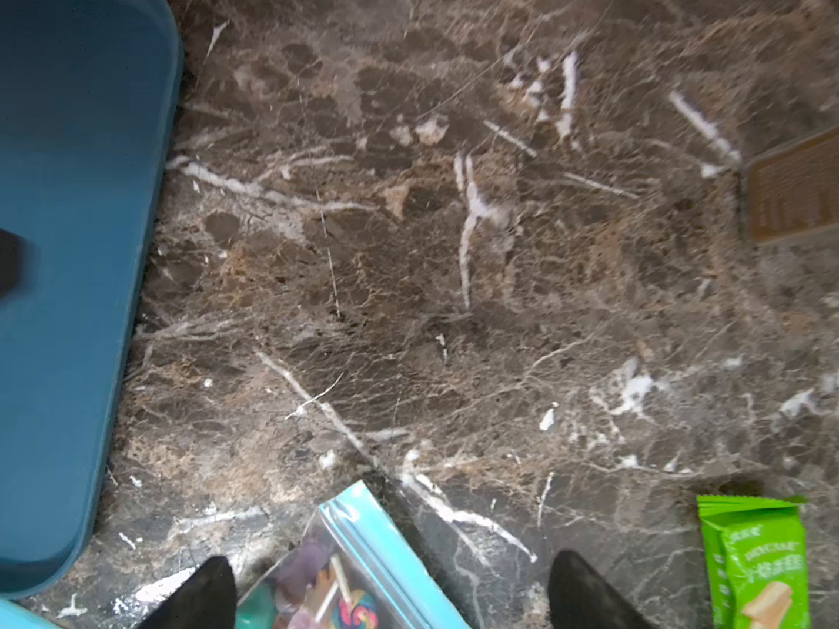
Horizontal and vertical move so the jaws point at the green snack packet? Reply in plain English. Move 0.178 m to the right and 0.089 m down to align with the green snack packet.
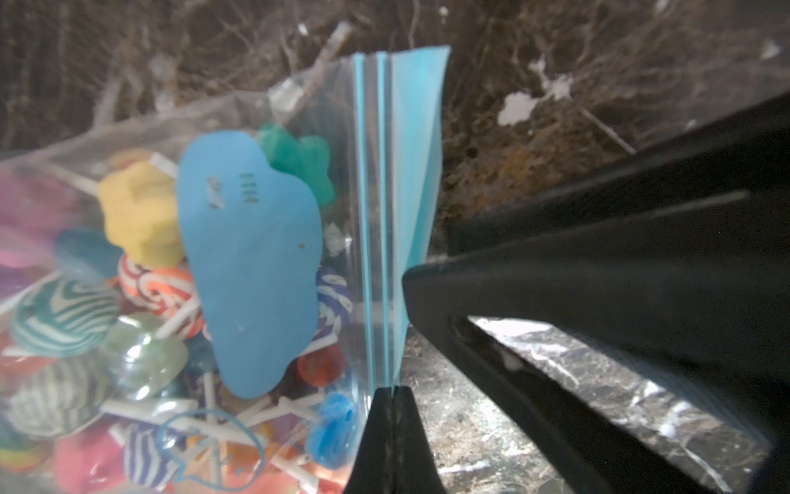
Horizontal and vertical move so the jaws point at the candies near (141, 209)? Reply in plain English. Move 0.059 m to the left and 0.066 m up to align with the candies near (141, 209).
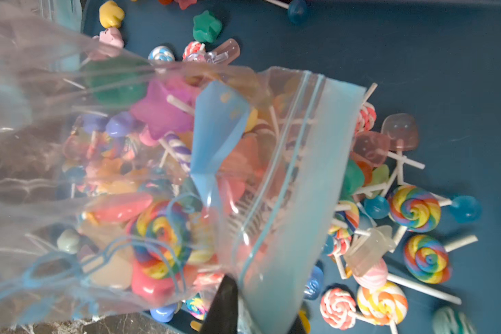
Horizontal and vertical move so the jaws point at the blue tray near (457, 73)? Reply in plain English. Move 0.127 m to the right and 0.065 m up to align with the blue tray near (457, 73).
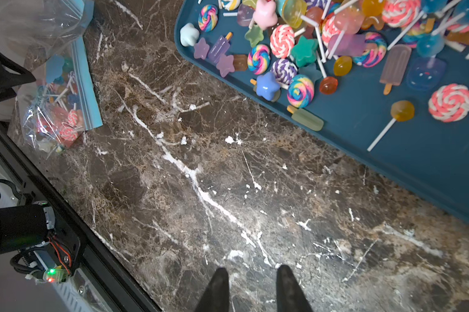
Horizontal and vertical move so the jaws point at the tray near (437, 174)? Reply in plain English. Move 0.135 m to the right and 0.011 m up to align with the tray near (437, 174).
